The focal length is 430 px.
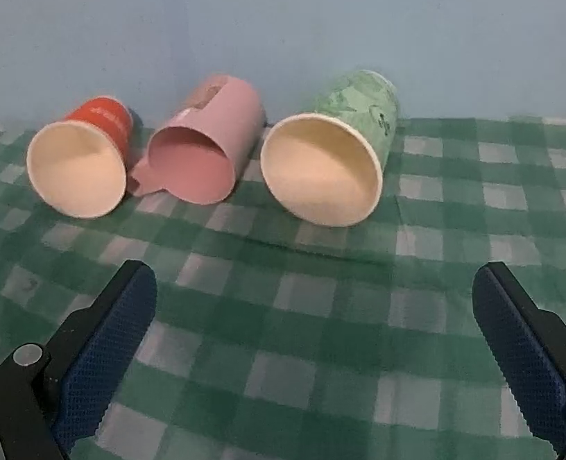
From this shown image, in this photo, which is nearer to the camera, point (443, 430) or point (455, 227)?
point (443, 430)

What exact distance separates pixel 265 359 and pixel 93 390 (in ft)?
0.549

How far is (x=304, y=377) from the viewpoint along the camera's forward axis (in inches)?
9.01

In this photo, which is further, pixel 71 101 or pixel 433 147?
pixel 71 101

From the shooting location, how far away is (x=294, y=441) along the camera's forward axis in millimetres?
203

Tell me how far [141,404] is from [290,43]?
1.013 feet

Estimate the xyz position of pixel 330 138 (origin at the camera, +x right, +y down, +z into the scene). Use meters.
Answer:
(0.036, -0.070, 0.323)

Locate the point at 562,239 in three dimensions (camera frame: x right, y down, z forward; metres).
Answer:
(0.200, 0.015, 0.263)

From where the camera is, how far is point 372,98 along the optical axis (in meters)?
0.304

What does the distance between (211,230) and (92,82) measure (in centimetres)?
24.1

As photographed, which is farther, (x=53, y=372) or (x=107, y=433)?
(x=107, y=433)

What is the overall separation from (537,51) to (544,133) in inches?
3.14

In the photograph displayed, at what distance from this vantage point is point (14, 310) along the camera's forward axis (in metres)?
0.272

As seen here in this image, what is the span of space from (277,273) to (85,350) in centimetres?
20.9

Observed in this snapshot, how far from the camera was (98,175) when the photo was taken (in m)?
0.350

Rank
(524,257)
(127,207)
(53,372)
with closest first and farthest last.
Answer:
(53,372) < (524,257) < (127,207)

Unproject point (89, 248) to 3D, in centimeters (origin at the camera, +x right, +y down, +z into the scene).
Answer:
(-15.2, 1.9, 31.5)

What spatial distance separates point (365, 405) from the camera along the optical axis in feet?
0.695

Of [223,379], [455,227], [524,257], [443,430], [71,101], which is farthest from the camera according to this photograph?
[71,101]

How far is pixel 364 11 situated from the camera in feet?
1.053

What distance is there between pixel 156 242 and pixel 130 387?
11.8cm

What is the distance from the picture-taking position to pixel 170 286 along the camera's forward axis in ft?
0.930

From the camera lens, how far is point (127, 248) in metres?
0.312
